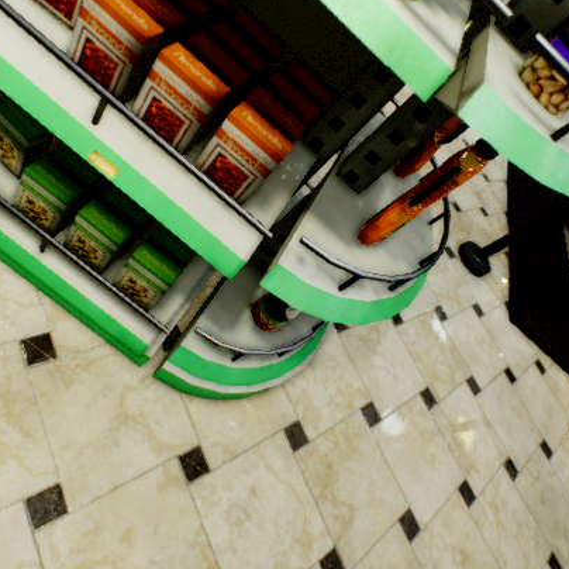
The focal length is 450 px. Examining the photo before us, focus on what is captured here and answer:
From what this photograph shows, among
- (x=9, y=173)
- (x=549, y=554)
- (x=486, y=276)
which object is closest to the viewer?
(x=9, y=173)

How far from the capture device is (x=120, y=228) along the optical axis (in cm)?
135

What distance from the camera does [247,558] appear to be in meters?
1.53

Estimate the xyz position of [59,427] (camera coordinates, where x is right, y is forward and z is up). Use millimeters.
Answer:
(-664, 1370, -414)

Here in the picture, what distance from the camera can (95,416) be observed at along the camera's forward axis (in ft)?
4.72

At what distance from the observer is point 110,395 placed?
58.7 inches

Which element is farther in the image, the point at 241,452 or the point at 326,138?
the point at 241,452

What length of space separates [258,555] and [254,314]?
79 cm

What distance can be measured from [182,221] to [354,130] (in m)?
0.63

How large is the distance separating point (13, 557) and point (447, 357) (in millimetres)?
2181

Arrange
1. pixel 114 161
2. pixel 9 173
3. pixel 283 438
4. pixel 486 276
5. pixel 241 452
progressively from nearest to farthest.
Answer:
pixel 114 161 < pixel 9 173 < pixel 241 452 < pixel 283 438 < pixel 486 276

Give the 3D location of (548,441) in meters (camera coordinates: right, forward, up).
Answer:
(1.59, 2.85, -0.93)

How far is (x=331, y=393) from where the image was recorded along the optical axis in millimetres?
2028

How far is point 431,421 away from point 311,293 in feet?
4.86

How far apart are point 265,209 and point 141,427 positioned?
2.77 ft

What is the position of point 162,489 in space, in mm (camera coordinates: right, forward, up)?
(-381, 1467, -628)

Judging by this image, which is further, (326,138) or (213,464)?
(213,464)

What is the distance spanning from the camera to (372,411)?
6.96 feet

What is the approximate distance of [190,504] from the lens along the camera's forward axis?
1.50 m

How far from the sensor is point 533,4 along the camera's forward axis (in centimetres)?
98

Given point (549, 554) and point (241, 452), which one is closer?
point (241, 452)

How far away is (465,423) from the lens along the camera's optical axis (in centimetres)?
247

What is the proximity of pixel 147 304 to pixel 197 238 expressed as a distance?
1.78 ft
